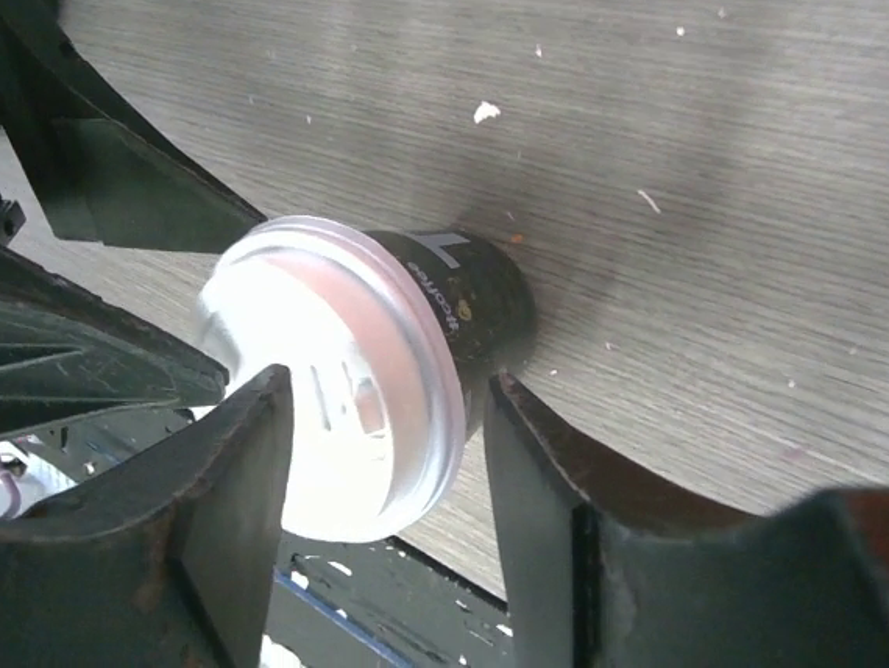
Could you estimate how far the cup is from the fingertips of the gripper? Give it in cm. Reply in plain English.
Straight-line range from the fingertips to the cup: 1.9 centimeters.

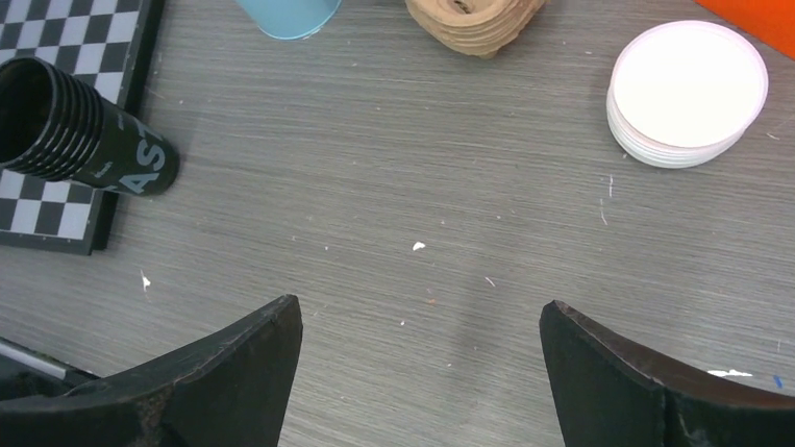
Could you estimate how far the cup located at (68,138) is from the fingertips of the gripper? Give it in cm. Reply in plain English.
Straight-line range from the fingertips to the cup located at (68,138): 35.1 centimeters.

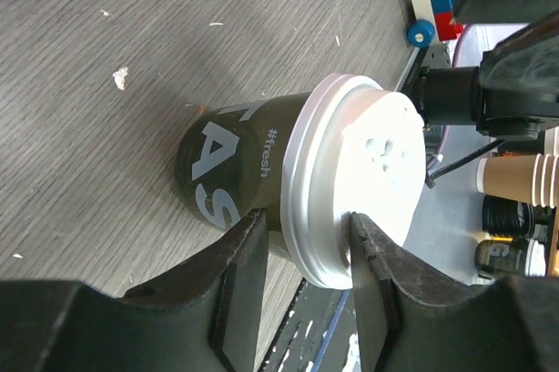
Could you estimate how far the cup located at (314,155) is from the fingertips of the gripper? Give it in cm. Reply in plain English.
Straight-line range from the fingertips to the cup located at (314,155): 3.0 centimeters.

